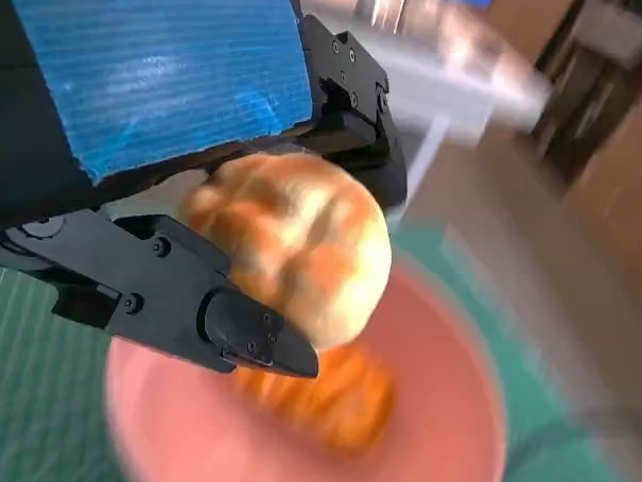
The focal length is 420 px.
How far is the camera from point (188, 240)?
0.091 metres

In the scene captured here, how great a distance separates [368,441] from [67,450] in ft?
0.533

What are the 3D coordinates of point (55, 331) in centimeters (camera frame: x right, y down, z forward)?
(-17.2, 5.9, 26.7)

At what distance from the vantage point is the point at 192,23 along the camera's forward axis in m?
0.062

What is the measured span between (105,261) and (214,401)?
0.528 ft

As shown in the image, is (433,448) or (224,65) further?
(433,448)

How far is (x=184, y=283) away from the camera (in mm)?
87

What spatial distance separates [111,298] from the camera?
0.075m

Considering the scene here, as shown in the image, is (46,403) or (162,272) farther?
(46,403)

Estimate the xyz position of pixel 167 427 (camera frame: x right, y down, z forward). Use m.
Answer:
(-0.067, 0.082, 0.181)

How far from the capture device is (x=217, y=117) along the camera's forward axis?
0.066 meters

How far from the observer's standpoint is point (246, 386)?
223 millimetres

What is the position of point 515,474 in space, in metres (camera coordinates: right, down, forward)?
(0.138, 0.165, 0.291)

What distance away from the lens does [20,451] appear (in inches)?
8.46

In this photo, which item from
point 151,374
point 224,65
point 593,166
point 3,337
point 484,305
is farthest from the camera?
point 593,166

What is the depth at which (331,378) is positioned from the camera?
23.4cm

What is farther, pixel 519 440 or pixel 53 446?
pixel 519 440

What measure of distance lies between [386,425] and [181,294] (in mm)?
187

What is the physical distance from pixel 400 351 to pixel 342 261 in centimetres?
16.8

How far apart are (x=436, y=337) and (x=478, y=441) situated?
6.5 centimetres

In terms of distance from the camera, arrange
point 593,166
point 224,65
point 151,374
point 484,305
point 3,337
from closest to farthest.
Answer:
point 224,65 < point 151,374 < point 3,337 < point 484,305 < point 593,166

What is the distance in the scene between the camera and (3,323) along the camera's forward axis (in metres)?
0.261

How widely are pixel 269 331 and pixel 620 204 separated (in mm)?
2873
